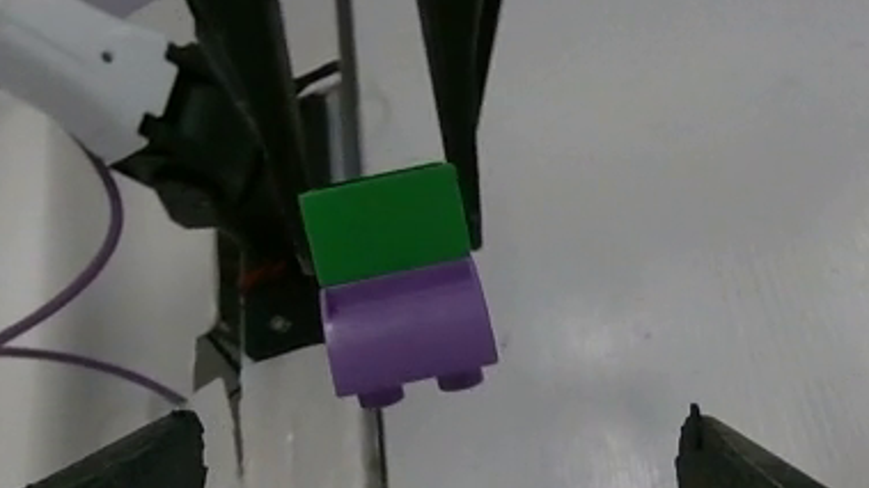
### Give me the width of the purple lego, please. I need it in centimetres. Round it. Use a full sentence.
Width-wise, the purple lego comes in at 3 cm.

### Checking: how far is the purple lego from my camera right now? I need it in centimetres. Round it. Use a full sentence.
The z-distance from the camera to the purple lego is 17 cm.

